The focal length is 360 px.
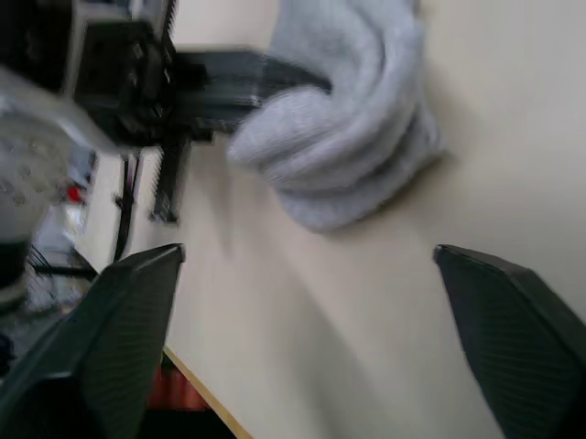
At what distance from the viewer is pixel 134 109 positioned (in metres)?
0.131

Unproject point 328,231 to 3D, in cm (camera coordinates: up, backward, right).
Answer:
(-0.6, -14.4, 1.4)

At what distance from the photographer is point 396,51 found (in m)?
0.086

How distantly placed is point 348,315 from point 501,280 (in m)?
0.068

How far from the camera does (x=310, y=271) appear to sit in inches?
5.96

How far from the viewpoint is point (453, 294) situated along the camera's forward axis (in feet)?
0.293

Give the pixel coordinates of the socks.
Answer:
[349,155]

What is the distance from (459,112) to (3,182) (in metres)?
0.224

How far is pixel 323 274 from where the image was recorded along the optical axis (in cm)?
14.4

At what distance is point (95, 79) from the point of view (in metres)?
0.128

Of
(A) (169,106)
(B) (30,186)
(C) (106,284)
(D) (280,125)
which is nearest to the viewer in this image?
(C) (106,284)

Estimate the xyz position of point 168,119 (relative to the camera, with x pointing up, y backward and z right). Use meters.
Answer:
(0.041, -0.150, -0.052)

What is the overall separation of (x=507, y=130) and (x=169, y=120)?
0.124 metres

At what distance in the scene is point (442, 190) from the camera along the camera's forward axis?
104 millimetres

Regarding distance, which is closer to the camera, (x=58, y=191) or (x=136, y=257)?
(x=136, y=257)

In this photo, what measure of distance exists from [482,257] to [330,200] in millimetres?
55

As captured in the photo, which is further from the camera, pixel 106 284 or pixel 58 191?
pixel 58 191

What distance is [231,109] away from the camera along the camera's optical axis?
0.135 metres
